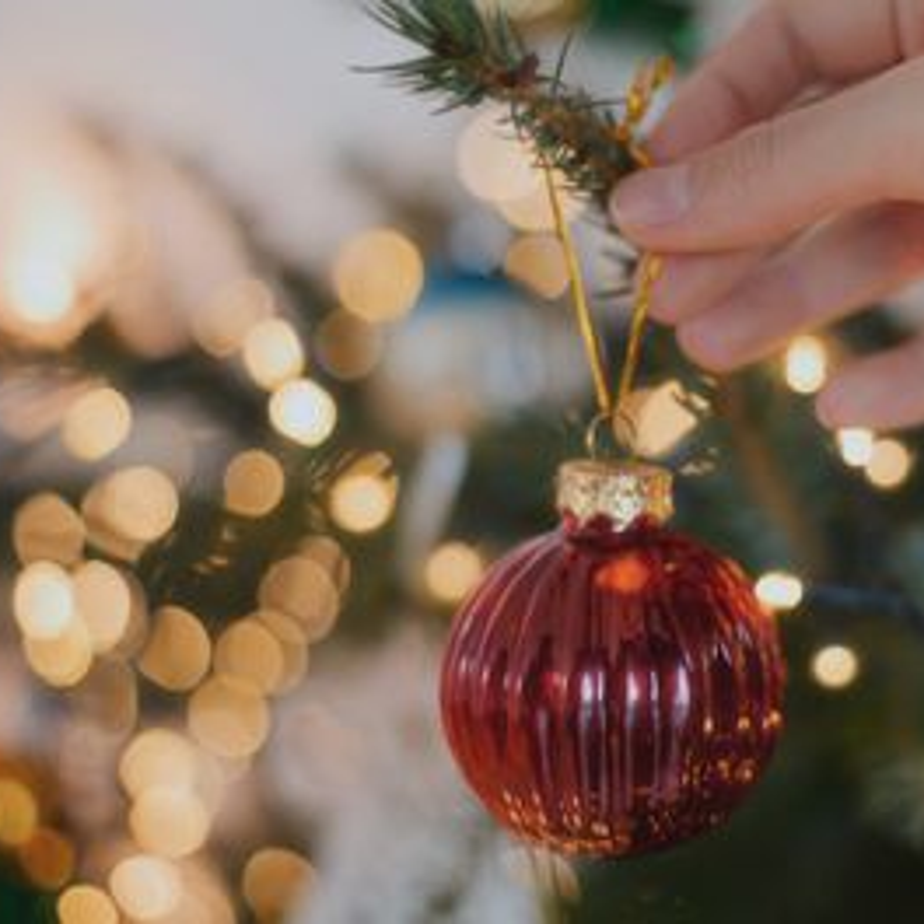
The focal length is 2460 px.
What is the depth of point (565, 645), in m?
0.420
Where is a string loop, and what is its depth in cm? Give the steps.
Pixel: (642, 281)
Endpoints: (600, 456), (642, 68)
Size in the image = sqrt((642 - 600)^2 + (456 - 68)^2) = 390 px
Physical size: about 7.4 cm
Depth = focal length * physical size / size in the image = 2460 * 7.4 / 390 = 46.7 cm
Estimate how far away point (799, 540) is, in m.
0.591
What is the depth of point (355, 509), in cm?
61.2
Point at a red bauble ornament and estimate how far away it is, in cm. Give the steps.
Pixel: (614, 677)
Endpoints: (600, 855), (624, 463)
Size in the image = sqrt((624 - 600)^2 + (855 - 463)^2) = 393 px
Physical size: about 6.8 cm
Depth = focal length * physical size / size in the image = 2460 * 6.8 / 393 = 42.6 cm
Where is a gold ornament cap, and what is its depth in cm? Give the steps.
Pixel: (617, 491)
Endpoints: (558, 488), (673, 498)
Size in the image = sqrt((673 - 558)^2 + (498 - 488)^2) = 115 px
Physical size: about 2.1 cm
Depth = focal length * physical size / size in the image = 2460 * 2.1 / 115 = 44.9 cm
